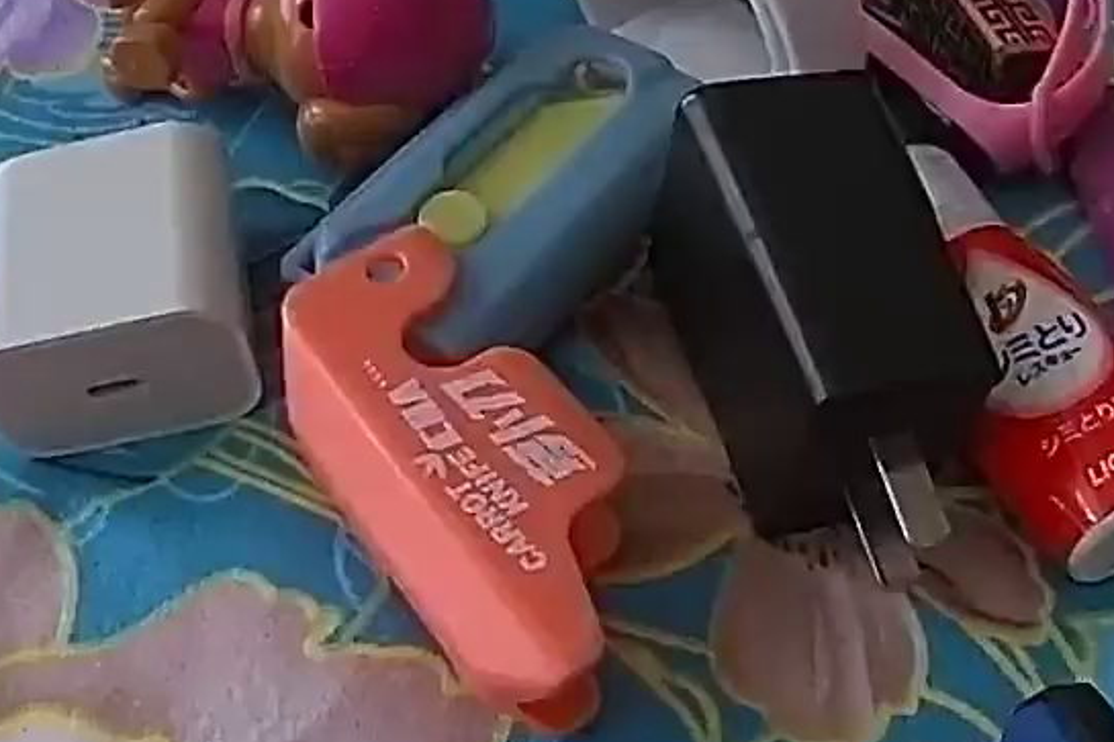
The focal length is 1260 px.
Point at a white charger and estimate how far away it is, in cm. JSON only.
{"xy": [109, 309], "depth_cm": 17.3}
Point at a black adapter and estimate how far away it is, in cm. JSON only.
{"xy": [834, 346], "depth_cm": 14.5}
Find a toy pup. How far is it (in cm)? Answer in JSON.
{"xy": [358, 15], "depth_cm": 20.0}
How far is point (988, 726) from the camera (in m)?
0.148
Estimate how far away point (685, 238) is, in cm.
17.7
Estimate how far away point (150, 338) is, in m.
0.174
